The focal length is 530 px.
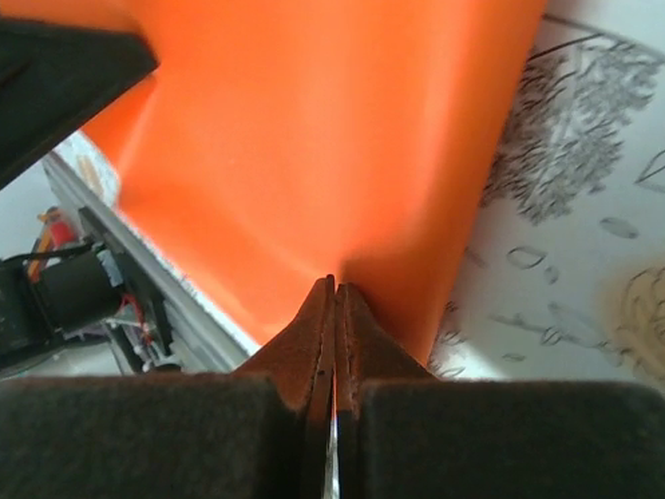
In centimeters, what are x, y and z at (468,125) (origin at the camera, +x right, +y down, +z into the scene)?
(2.7, -2.4, 10.1)

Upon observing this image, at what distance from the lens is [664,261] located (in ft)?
0.282

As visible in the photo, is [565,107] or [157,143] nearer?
[565,107]

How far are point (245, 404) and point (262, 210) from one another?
13.8 centimetres

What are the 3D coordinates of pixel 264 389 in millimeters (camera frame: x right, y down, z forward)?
(-5, 10, 38)

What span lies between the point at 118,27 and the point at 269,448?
0.558ft

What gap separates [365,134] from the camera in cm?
12.0

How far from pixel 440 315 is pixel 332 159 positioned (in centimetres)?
4.9

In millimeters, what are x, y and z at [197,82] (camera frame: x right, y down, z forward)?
(-42, -53, 164)

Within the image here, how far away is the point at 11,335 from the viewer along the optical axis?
0.412m

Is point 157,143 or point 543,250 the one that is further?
point 157,143

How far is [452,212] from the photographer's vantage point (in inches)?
4.50

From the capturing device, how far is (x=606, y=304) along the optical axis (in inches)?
3.86

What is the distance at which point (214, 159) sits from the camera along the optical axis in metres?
0.178

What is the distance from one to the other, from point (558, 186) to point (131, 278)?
40.1 cm

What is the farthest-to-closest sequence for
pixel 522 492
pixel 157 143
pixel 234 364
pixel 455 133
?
pixel 234 364
pixel 157 143
pixel 455 133
pixel 522 492

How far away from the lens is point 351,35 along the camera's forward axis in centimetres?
11.1

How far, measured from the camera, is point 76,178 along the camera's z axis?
20.64 inches

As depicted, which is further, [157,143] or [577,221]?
[157,143]

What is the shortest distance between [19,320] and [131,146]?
287 mm

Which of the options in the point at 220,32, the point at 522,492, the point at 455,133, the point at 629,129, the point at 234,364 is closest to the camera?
the point at 522,492

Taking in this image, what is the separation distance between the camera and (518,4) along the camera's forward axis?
3.31 inches

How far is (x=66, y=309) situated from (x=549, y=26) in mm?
453
